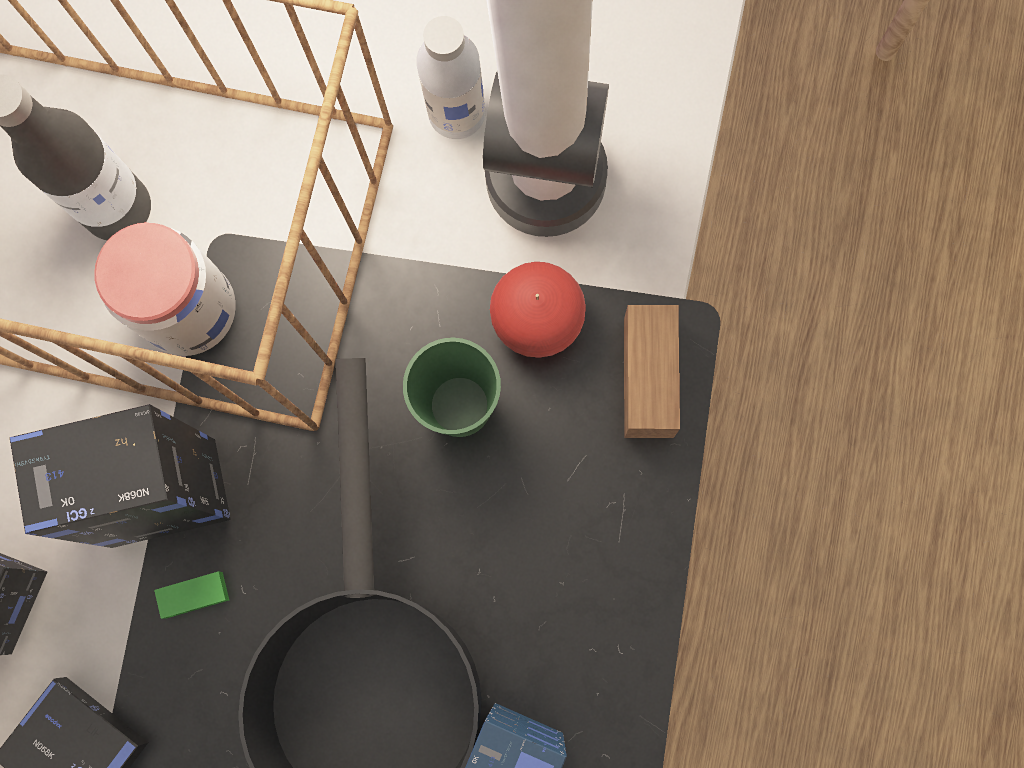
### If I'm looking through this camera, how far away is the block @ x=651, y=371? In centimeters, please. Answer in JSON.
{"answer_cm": 97.8}

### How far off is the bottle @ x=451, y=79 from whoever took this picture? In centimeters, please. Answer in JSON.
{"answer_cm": 96.2}

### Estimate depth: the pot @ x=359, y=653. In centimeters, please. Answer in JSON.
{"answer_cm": 99.1}

